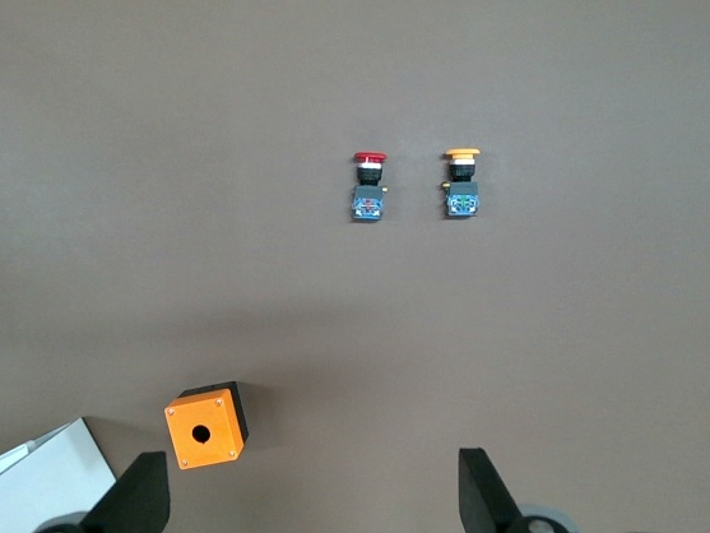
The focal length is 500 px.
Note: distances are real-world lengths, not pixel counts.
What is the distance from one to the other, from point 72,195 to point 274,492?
45.9cm

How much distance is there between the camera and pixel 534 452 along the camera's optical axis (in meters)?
0.627

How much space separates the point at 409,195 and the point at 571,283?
22.6 cm

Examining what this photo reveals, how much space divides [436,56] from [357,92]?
101 millimetres

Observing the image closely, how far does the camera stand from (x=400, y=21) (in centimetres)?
58.0

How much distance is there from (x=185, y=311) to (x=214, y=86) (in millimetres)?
278

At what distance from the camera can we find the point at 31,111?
59.6 cm

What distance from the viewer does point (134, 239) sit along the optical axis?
1.998ft

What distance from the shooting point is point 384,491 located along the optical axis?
2.084 ft

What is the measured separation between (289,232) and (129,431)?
33.7 cm

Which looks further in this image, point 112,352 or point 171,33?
point 112,352

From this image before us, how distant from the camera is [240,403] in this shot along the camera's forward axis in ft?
2.038

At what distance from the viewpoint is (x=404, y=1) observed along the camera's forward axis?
0.578m

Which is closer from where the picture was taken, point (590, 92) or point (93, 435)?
point (590, 92)

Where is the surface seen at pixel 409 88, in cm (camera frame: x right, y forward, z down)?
(6.4, 58.7, -21.0)

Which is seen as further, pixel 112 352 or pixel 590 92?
pixel 112 352

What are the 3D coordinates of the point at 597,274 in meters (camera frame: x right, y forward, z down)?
(0.296, 0.605, 0.010)

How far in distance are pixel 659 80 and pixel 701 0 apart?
96 mm

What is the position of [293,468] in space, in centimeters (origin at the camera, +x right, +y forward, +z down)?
(-8.0, 63.4, 26.4)

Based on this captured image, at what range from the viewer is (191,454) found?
1.867ft

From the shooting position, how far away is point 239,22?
22.93 inches
